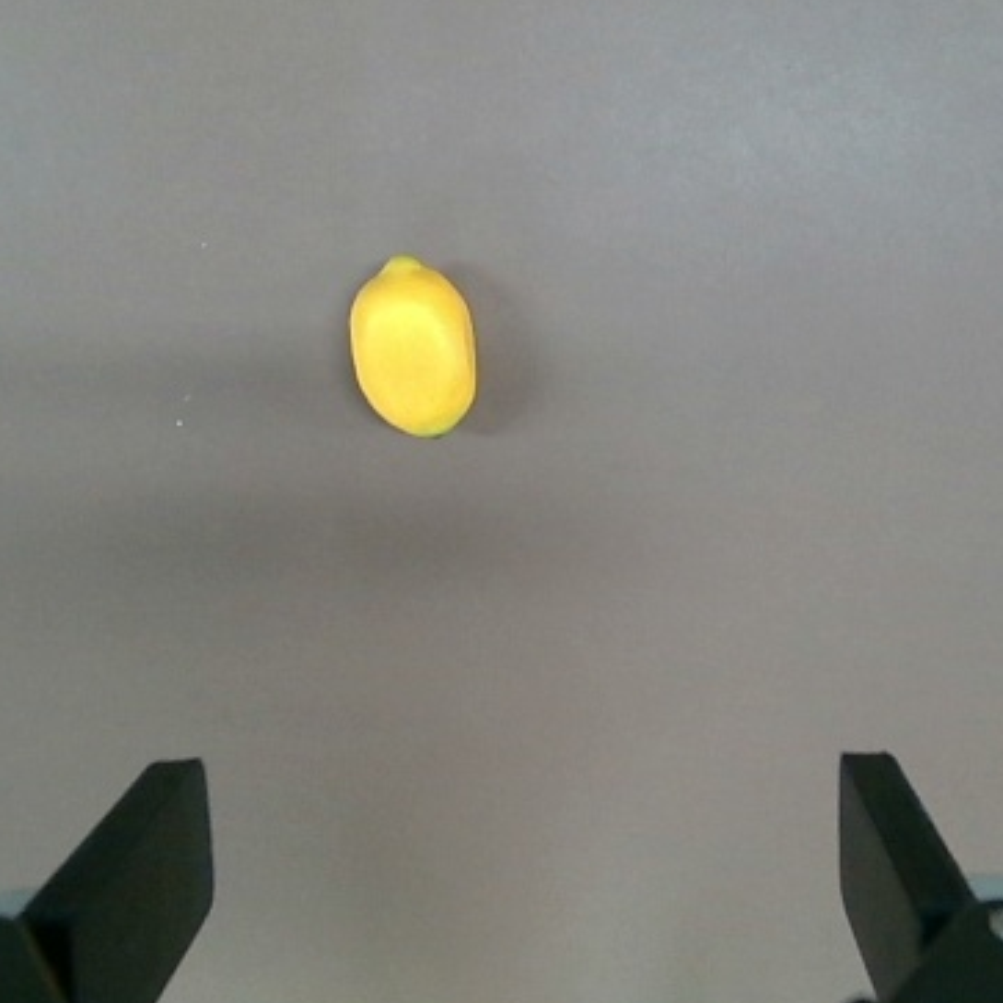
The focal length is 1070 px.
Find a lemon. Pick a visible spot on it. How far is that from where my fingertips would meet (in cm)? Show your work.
Where the fingertips would meet: pixel (525, 774), depth ≈ 16.4 cm
Lemon: pixel (413, 346), depth ≈ 51.7 cm
Ahead = object depth − fingertip depth = 51.7 − 16.4 = 35.3 cm
Right of the fingertips ≈ -7.7 cm
Down from the fingertips ≈ -7.8 cm
Total distance = √(ahead² + right² + down²) = √(35.3² + (-7.7)² + (-7.8)²) = 37.0 cm
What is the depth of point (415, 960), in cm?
62.8
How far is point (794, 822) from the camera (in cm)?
61.1
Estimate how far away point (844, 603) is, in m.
0.590
